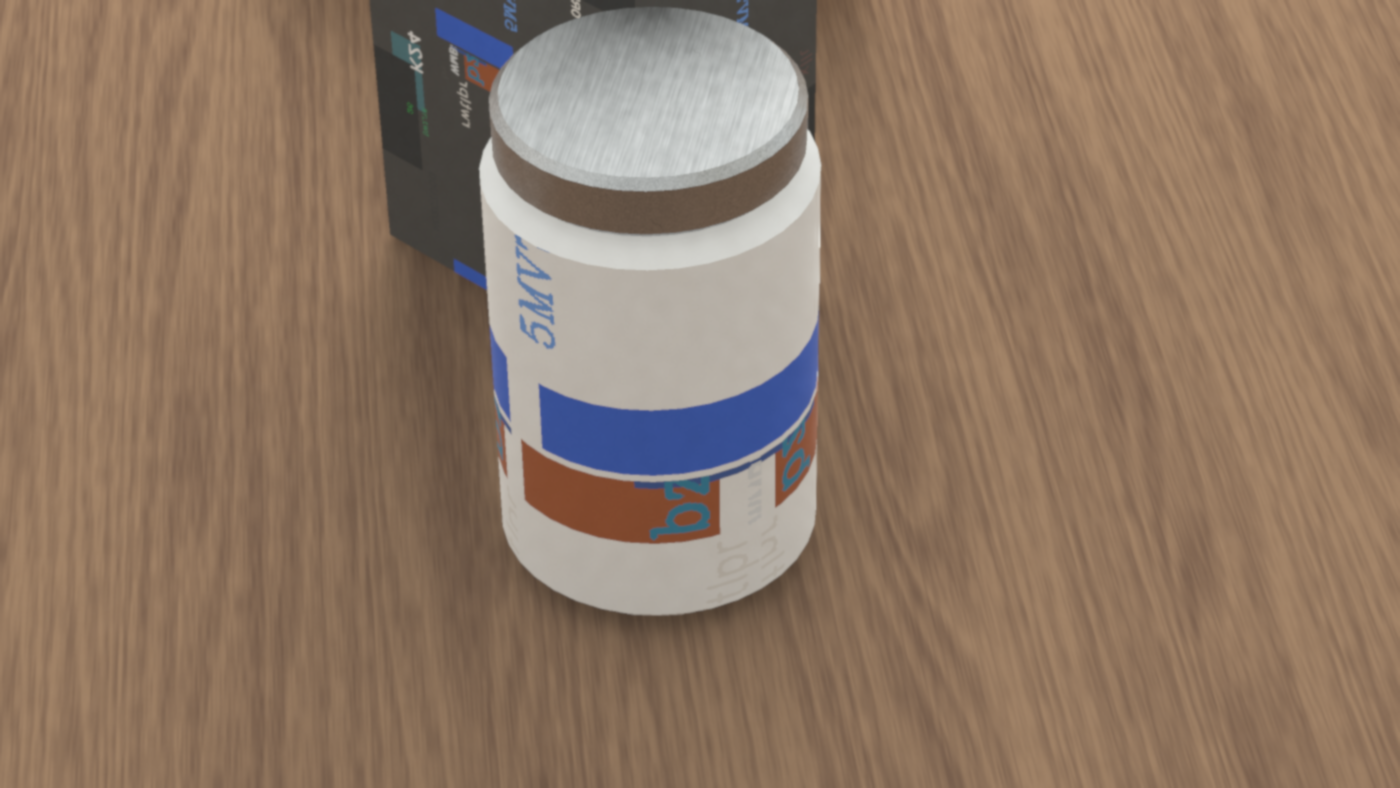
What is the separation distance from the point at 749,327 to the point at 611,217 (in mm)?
42

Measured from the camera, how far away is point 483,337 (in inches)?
33.19

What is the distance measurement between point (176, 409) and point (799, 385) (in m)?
0.173

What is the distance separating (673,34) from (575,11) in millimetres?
56

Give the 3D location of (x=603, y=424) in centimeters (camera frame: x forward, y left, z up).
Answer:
(72.2, 2.1, -0.7)

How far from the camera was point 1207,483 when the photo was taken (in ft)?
2.615

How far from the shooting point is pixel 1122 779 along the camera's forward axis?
0.723 m

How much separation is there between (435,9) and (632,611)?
160mm

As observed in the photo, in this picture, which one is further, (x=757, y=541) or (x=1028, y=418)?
(x=1028, y=418)

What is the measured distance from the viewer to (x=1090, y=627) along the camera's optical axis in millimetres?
759

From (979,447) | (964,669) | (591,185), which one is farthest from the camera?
(979,447)

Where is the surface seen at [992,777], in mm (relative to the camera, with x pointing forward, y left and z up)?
(724, -63, -83)

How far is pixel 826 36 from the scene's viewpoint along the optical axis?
94.6cm

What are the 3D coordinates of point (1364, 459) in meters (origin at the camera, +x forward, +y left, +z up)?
(0.803, -0.159, -0.016)

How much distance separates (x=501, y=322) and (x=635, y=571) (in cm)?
6.5

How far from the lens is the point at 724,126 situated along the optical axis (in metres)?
0.698

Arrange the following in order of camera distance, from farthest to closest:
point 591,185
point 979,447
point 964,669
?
1. point 979,447
2. point 964,669
3. point 591,185

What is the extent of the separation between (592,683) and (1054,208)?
8.32 inches

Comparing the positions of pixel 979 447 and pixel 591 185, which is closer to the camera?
pixel 591 185

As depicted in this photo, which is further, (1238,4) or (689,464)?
(1238,4)

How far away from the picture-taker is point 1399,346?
83.6 centimetres

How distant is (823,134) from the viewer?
909 mm

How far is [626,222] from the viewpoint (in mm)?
690
